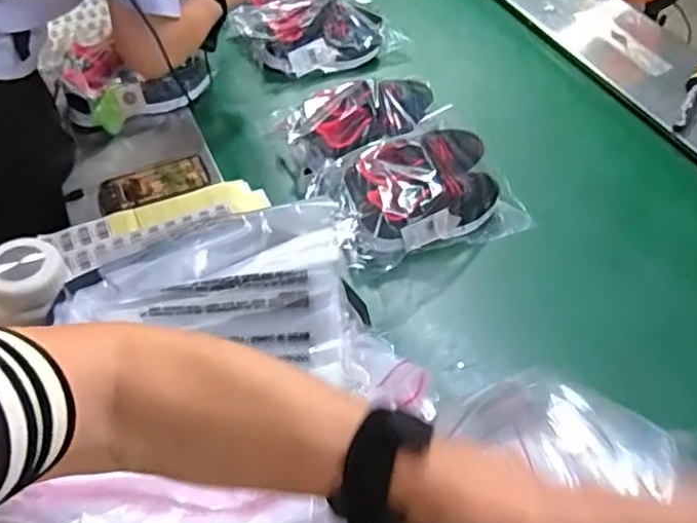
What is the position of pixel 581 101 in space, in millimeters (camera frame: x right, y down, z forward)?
(439, -302, 1154)

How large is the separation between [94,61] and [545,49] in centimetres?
86.7

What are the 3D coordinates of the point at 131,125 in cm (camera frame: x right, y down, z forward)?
(-39.7, -24.8, 113.8)

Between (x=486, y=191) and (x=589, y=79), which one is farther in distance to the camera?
(x=589, y=79)

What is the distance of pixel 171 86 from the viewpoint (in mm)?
1112

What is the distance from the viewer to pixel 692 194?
1.032 m

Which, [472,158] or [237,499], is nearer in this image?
[237,499]

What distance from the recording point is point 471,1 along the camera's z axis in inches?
55.50

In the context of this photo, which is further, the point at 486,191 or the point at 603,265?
the point at 603,265

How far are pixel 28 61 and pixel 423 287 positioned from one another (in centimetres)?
65.1

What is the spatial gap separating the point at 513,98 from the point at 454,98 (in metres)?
0.114

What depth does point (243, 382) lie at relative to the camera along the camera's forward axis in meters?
0.295

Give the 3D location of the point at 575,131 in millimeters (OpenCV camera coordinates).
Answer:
(421, -242, 1137)

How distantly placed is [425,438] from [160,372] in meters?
0.129

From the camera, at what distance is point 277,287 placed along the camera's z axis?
0.725 meters

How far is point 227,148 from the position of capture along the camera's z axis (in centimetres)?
110.9

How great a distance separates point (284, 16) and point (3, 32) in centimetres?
54.1

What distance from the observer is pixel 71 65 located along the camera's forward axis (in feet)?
3.632

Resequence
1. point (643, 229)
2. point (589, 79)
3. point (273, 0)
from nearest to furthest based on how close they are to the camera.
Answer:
point (643, 229) → point (589, 79) → point (273, 0)

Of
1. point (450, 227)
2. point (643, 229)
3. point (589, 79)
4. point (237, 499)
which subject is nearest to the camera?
point (237, 499)

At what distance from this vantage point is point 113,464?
0.312 meters

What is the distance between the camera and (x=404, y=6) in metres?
1.480

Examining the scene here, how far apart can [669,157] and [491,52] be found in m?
0.413
